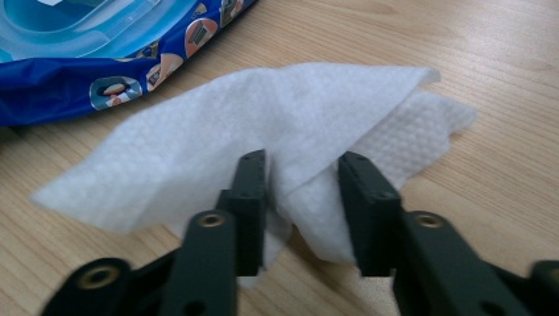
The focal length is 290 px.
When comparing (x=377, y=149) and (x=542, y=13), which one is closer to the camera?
(x=377, y=149)

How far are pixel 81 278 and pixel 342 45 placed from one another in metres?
0.149

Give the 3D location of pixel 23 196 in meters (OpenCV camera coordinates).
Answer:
(-0.102, 0.015, 0.113)

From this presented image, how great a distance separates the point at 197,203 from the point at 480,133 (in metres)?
0.125

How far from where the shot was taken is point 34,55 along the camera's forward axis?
0.424 ft

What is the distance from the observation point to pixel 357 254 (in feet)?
0.257

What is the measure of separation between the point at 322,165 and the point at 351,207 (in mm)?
18

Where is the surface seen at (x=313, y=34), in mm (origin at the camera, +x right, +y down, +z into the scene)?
(19, -69, 158)

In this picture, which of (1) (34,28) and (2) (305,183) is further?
(1) (34,28)

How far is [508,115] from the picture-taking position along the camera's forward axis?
13.2cm

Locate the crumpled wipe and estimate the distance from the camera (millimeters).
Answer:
(264, 112), 103 millimeters

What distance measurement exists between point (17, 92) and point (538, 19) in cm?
25.9

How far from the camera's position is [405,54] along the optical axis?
0.494 ft

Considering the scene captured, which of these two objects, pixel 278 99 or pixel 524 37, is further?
pixel 524 37

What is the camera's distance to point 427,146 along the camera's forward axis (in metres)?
0.103

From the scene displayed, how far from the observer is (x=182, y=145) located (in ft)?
0.315

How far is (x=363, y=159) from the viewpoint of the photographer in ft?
0.296

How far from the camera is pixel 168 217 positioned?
0.094 m
